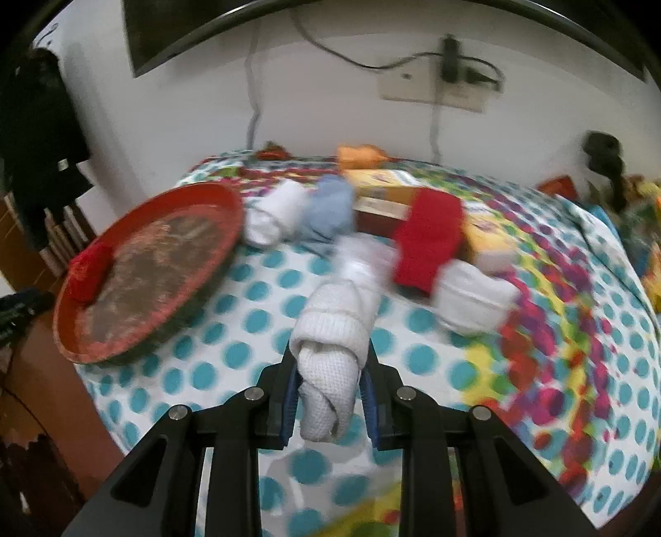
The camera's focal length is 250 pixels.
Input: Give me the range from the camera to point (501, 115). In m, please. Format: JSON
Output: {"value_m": 0.270}
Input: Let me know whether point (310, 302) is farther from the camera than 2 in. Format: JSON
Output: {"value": true}
